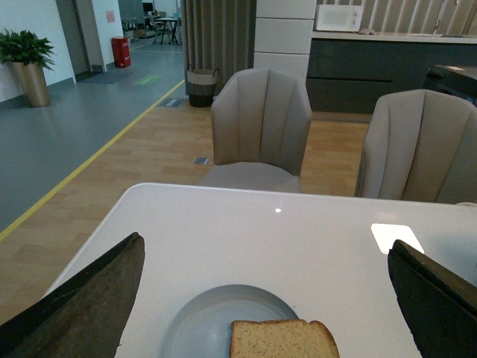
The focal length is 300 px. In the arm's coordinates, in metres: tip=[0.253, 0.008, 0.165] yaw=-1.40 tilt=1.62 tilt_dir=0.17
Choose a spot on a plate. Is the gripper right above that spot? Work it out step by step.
Plate: pixel (205, 321)
Where the gripper would land: below the picture
Error right in the picture ≈ -0.051 m
Error up in the picture ≈ 0.221 m
Picture right, in the arm's axes = (cos(yaw), sin(yaw)) = (cos(-1.40), sin(-1.40)) = (0.170, -0.985)
Picture up, in the arm's axes = (-sin(yaw), cos(yaw)) = (0.985, 0.170)
Move = error right · picture right + error up · picture up = -0.051 · (0.170, -0.985) + 0.221 · (0.985, 0.170) = (0.209, 0.088) m
Target = tip + move = (0.253, 0.008) + (0.209, 0.088) = (0.462, 0.096) m
Distance to move = √(0.209² + 0.088²) = 0.227 m
Lined up (within 0.02 m)? 0.227 ≥ 0.02, so no
